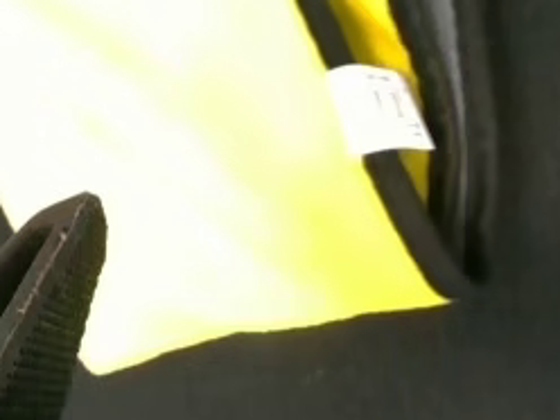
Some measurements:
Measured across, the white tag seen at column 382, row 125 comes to 2.0 centimeters.
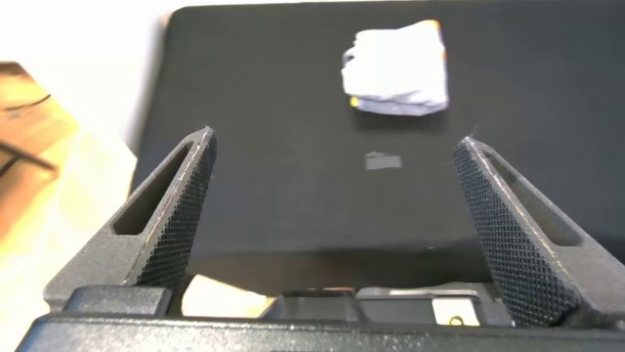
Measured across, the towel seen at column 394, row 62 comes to 19.8 centimeters.
